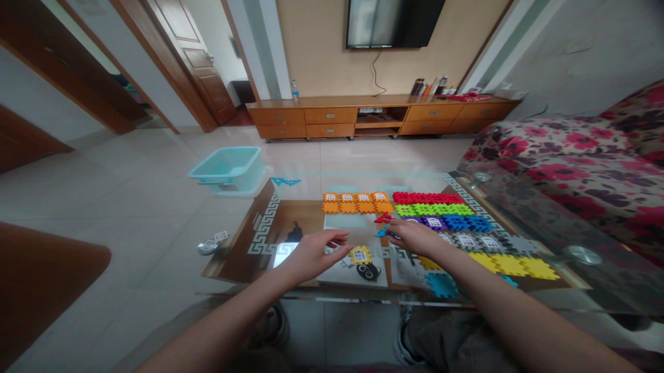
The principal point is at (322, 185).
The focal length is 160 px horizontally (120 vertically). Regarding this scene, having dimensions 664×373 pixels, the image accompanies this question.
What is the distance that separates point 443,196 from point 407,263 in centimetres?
39.3

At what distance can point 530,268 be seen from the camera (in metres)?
0.35

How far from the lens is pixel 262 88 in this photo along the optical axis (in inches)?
64.78

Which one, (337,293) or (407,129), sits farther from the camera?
(407,129)

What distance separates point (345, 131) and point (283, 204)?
1.30 m

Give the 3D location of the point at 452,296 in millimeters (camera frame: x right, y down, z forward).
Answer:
(258, 293, 319)

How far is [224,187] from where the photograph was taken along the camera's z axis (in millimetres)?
548

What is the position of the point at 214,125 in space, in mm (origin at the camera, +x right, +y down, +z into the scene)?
(-1565, -1135, 2295)

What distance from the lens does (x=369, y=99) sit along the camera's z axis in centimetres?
175.5

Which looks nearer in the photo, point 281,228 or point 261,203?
point 261,203

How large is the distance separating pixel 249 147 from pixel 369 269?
710mm

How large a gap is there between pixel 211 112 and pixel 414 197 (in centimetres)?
278.7

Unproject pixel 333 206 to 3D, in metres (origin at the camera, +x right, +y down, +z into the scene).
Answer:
(0.031, 0.088, 0.514)

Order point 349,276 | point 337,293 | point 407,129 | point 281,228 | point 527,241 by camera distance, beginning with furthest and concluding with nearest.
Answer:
1. point 407,129
2. point 281,228
3. point 337,293
4. point 349,276
5. point 527,241

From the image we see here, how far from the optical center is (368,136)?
6.098 feet

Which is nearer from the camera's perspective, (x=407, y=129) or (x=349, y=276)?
(x=349, y=276)

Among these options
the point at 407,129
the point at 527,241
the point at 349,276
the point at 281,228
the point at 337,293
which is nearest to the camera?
the point at 527,241

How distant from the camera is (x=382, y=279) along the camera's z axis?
520 millimetres

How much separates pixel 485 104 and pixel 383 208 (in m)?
1.87

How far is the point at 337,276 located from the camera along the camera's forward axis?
1.784 feet

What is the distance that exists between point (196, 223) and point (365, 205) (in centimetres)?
119.1

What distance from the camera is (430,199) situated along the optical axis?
20.57 inches

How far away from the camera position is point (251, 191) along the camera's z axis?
606 millimetres
